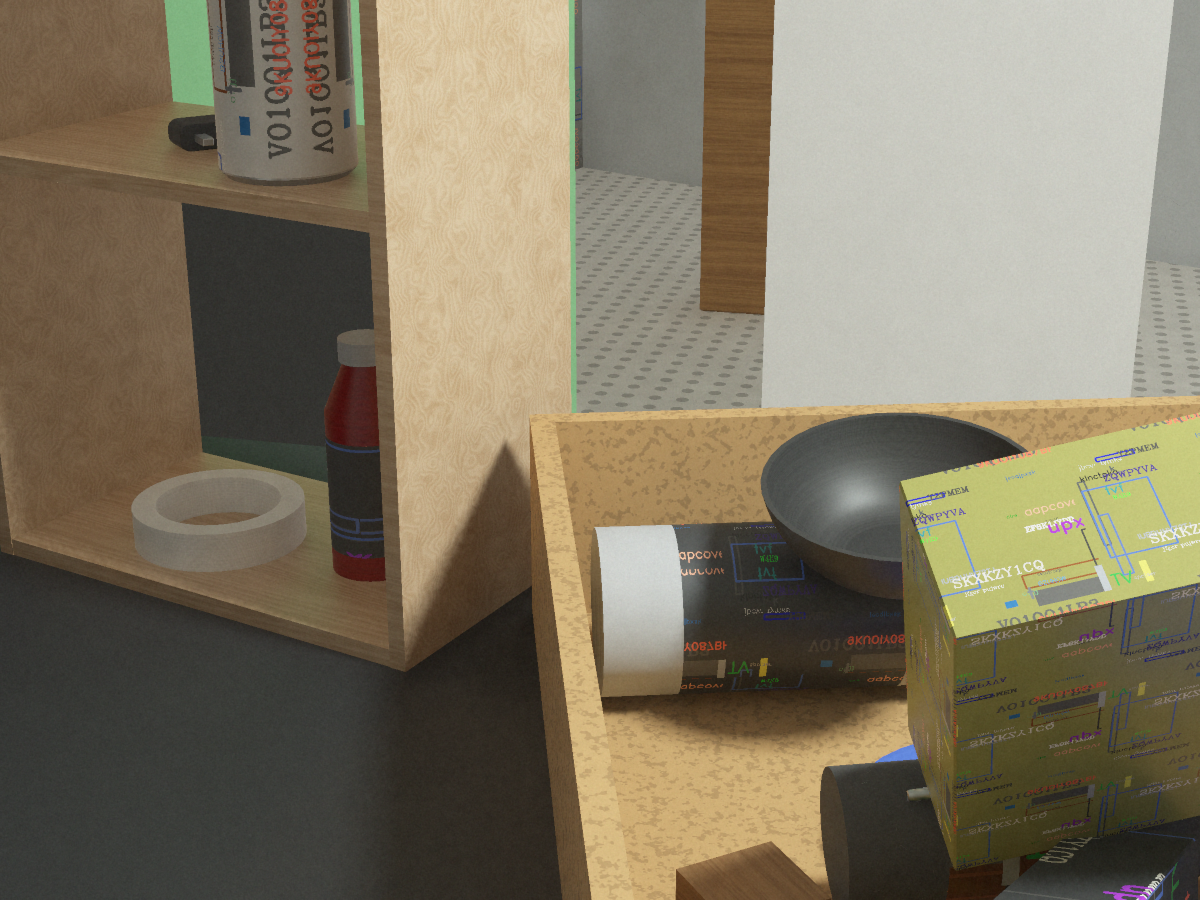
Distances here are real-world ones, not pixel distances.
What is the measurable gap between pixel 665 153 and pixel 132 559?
12.260ft

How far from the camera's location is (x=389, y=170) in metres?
0.902

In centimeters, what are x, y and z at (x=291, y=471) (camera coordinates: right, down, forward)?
(-21.2, 1.5, 126.9)

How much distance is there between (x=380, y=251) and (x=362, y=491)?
0.624 ft

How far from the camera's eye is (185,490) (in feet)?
3.802

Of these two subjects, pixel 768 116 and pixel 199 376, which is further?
pixel 768 116

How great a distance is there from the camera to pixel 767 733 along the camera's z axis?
0.931 meters

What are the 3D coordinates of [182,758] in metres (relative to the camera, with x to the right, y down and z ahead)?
(-0.207, 0.153, 0.914)

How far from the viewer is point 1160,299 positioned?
12.321 ft

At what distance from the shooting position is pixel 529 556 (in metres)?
1.090

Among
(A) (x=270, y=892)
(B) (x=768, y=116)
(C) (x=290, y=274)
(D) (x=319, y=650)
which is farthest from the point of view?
(B) (x=768, y=116)

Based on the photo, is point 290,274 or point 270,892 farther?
point 290,274

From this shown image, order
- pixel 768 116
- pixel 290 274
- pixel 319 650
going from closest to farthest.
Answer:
1. pixel 319 650
2. pixel 290 274
3. pixel 768 116

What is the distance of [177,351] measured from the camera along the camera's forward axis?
1234mm

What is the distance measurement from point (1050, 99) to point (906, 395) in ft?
1.220

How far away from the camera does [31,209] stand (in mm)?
1102

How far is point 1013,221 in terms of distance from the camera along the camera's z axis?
203.6 cm

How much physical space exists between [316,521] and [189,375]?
0.163 meters

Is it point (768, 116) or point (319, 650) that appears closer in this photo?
point (319, 650)

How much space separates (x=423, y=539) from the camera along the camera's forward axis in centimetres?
98.9

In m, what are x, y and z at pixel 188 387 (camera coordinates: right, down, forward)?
(-0.278, -0.042, 1.250)

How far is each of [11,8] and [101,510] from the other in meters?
0.316

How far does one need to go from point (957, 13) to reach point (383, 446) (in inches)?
48.10
